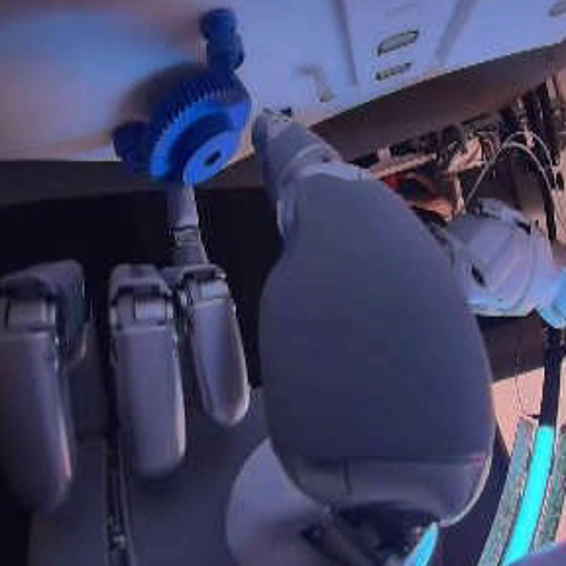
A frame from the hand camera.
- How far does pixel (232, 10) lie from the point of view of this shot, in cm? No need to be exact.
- 7 cm
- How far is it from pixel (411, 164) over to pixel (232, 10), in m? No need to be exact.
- 1.58 m
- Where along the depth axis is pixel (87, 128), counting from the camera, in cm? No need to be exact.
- 10 cm
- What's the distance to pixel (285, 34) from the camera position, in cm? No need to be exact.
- 9 cm
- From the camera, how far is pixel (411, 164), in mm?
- 1378 mm
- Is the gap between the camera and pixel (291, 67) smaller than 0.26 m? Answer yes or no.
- Yes
